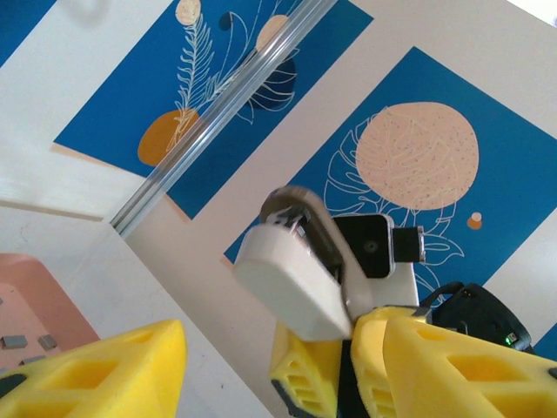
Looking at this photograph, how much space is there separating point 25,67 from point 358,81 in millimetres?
602

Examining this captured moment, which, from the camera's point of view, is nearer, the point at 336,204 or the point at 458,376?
the point at 458,376

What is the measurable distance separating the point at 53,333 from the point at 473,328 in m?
0.45

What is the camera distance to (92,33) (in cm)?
48.1

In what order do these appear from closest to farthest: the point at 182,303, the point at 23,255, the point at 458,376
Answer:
1. the point at 458,376
2. the point at 23,255
3. the point at 182,303

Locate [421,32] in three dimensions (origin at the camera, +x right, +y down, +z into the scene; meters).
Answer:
(0.309, -0.380, 0.734)

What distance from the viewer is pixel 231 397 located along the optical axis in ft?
1.88

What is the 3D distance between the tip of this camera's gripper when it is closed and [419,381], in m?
0.04

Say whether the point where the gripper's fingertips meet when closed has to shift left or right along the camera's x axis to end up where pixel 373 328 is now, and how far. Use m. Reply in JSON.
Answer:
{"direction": "right", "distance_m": 0.036}

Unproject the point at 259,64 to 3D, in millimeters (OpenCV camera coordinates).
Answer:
(-44, -327, 777)

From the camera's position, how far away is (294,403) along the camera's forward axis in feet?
0.52

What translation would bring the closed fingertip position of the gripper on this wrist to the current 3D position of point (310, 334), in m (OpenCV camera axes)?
(0.010, 0.013, 0.036)

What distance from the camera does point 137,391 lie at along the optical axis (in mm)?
66

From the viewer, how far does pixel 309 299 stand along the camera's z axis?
0.386 feet

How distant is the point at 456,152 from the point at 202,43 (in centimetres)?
54.1

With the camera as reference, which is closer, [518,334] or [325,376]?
[325,376]

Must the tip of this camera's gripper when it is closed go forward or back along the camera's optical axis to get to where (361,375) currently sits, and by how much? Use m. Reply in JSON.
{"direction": "forward", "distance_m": 0.038}

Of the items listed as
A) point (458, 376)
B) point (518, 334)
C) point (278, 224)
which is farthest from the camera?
point (518, 334)

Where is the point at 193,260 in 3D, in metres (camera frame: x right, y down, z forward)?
(-0.193, 0.118, 0.774)

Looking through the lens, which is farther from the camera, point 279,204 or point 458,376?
point 279,204

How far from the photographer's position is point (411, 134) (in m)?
0.71

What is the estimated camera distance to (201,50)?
65.3 centimetres

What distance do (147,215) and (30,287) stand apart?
406 mm

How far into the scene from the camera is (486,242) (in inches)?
25.37

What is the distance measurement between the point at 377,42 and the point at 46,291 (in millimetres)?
768

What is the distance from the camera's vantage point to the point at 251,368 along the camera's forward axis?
2.293ft

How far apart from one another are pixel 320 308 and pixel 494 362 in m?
0.06
